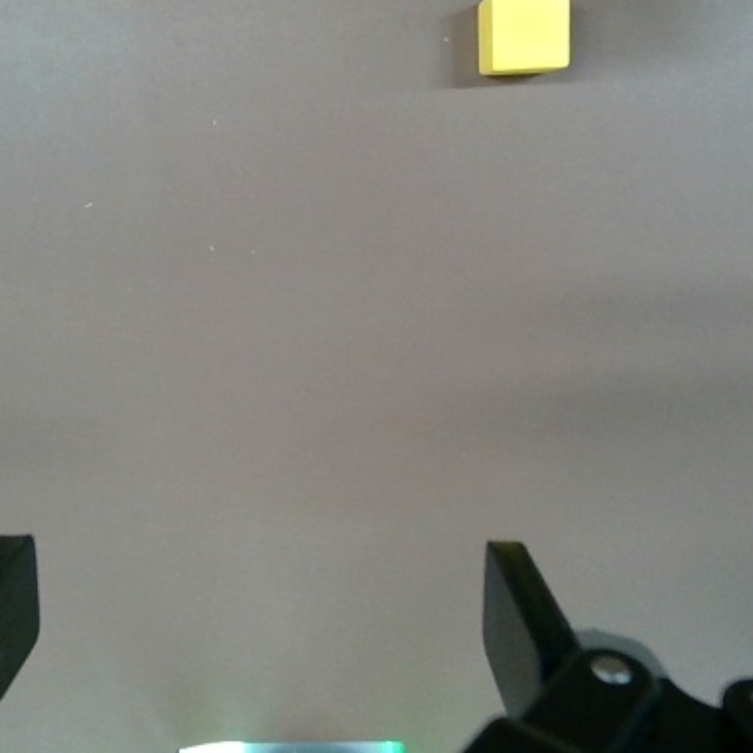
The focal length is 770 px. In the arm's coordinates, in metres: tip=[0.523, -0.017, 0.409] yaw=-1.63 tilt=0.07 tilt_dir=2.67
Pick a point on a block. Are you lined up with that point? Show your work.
Block: pixel (525, 30)
Where the gripper would land: (313, 265)
Offset right in the image ≈ 0.139 m
Offset up in the image ≈ 0.159 m
Image right, in the arm's axes = (cos(yaw), sin(yaw)) = (cos(-1.63), sin(-1.63)) = (-0.059, -0.998)
Image up, in the arm's axes = (-sin(yaw), cos(yaw)) = (0.998, -0.059)
Move = offset right × image right + offset up × image up = 0.139 × (-0.059, -0.998) + 0.159 × (0.998, -0.059) = (0.150, -0.148) m
Goal = tip + move = (0.523, -0.017) + (0.150, -0.148) = (0.673, -0.165) m
Length of the move = √(0.150² + (-0.148)²) = 0.211 m
Lined up (within 0.02 m)? 0.211 ≥ 0.02, so no
